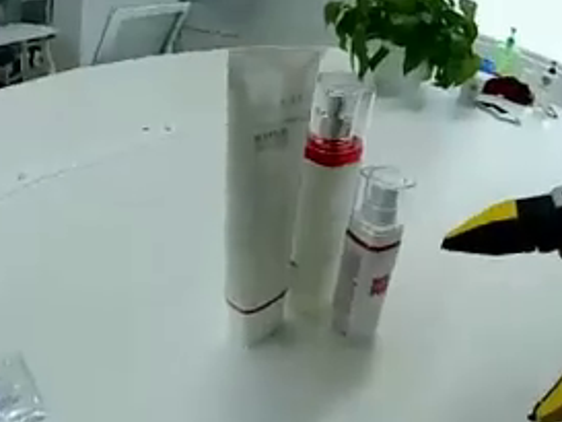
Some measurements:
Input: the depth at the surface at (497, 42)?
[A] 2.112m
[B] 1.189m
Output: A
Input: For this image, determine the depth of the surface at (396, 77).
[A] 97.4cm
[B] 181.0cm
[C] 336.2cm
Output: A
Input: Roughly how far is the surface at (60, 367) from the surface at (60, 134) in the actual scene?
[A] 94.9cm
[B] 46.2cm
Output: B
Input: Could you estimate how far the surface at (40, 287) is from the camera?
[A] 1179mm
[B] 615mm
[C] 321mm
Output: C
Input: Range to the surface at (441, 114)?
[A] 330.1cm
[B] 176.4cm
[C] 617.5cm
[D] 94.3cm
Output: D
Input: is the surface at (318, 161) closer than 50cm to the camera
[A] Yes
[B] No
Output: A
